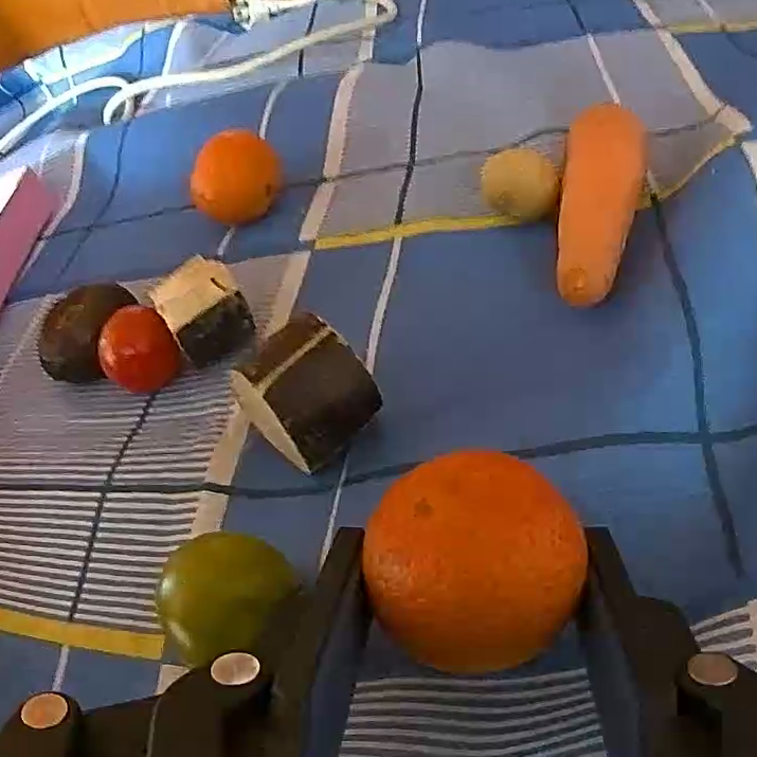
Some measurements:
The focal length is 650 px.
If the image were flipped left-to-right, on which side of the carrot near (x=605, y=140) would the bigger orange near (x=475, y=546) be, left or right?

right

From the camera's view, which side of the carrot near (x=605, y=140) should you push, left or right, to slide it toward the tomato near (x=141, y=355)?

right

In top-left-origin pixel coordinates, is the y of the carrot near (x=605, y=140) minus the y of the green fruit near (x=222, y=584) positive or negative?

negative

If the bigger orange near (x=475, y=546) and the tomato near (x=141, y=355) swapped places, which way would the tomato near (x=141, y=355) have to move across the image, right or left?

right

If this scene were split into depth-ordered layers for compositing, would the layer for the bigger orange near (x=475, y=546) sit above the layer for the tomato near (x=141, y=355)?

yes

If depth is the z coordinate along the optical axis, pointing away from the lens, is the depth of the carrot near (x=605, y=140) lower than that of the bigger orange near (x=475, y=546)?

no

